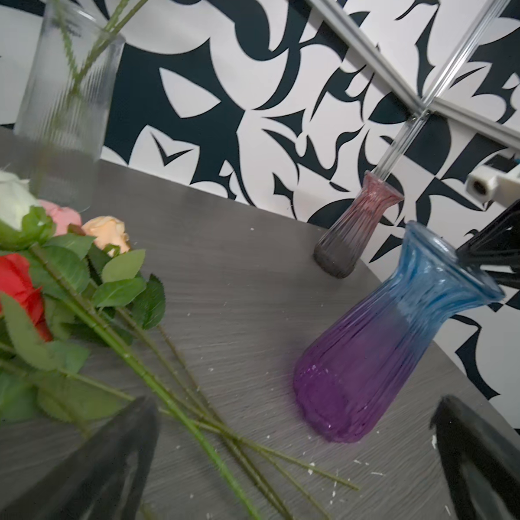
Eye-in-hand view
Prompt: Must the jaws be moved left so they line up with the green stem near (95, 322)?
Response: yep

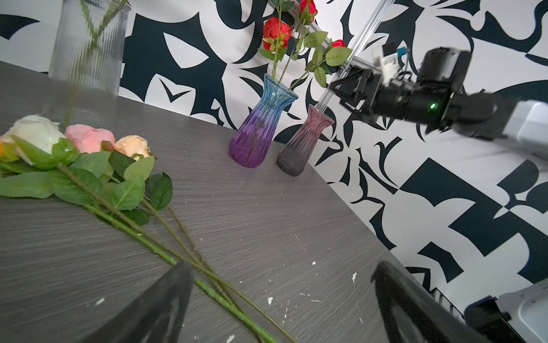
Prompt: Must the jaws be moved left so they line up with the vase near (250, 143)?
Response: yep

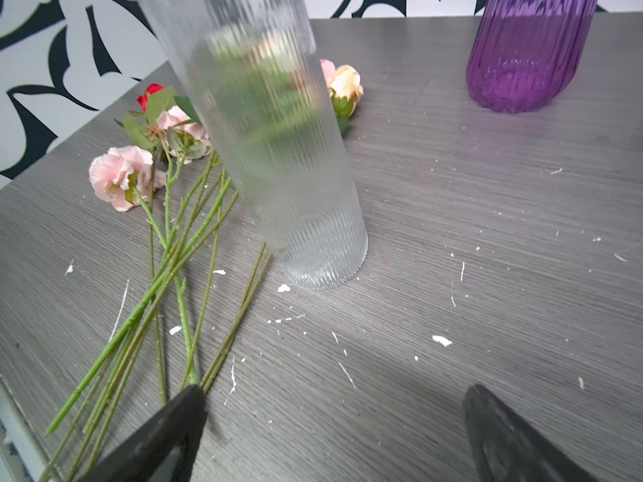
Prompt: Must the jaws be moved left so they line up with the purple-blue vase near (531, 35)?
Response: nope

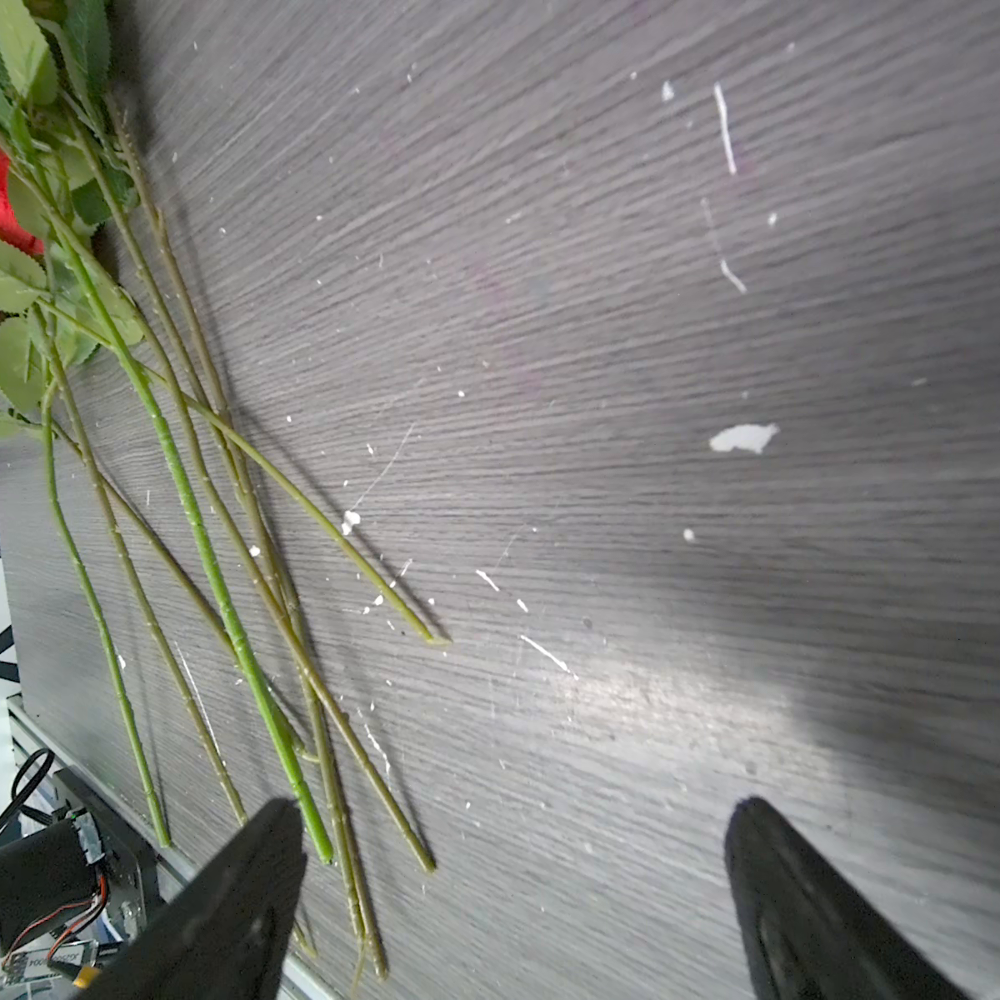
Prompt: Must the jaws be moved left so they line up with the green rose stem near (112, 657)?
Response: yep

